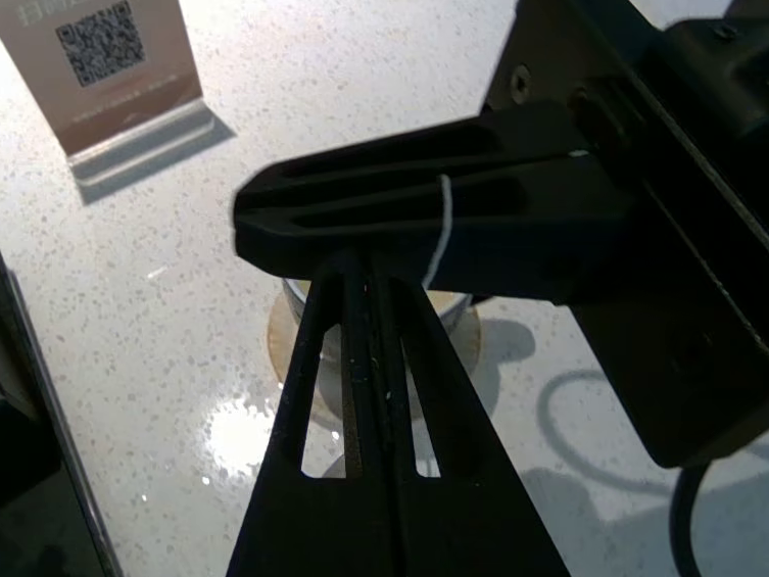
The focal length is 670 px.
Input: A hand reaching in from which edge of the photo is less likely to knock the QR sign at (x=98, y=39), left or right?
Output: Right.
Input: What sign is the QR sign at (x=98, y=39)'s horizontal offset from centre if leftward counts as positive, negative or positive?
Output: Positive.
